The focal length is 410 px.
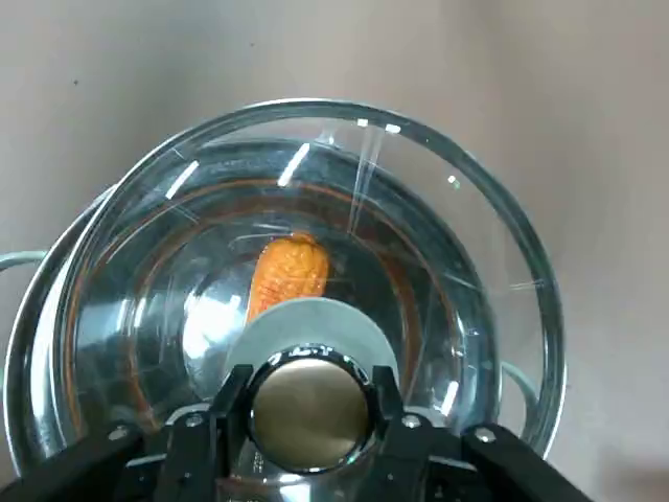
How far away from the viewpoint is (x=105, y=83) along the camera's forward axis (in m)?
0.32

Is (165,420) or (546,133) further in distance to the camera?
(546,133)

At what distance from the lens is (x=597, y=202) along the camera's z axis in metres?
0.36

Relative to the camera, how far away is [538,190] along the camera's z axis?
14.03 inches

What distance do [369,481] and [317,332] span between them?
6.8 centimetres

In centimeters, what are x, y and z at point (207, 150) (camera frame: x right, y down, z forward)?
(-6.0, -5.0, 19.0)

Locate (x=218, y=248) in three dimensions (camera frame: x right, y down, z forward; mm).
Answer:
(-67, -5, 232)

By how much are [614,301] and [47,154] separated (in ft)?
1.61

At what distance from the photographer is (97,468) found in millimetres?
92

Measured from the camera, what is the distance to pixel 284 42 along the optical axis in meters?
0.33

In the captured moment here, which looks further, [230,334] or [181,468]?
[230,334]

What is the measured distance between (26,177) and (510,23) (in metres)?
0.42

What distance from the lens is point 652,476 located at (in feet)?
1.19

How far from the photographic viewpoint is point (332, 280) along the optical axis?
0.24 meters

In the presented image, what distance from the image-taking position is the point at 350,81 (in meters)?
0.34

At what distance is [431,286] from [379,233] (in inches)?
1.50

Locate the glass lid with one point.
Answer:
[470, 261]

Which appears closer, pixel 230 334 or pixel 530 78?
pixel 230 334

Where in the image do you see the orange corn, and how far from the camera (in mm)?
(291, 270), 233 mm
